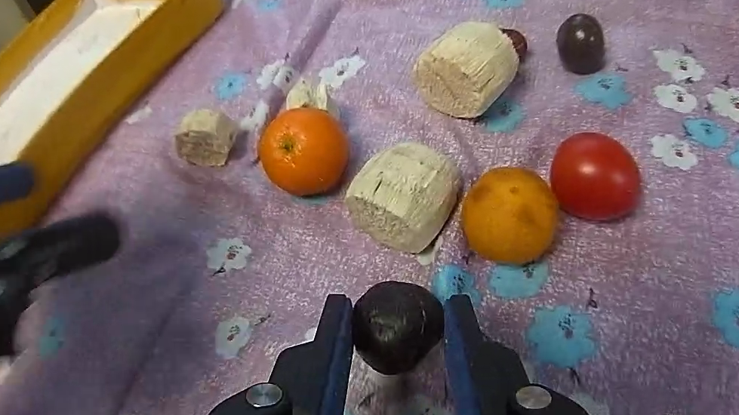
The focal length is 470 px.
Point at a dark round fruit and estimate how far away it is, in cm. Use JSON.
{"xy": [397, 327], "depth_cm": 11.7}
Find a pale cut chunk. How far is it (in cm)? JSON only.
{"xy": [402, 196], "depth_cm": 14.6}
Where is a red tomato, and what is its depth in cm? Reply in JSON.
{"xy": [595, 176], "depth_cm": 14.0}
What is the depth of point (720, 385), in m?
0.11
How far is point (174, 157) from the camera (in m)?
0.22
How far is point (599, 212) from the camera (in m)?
0.14
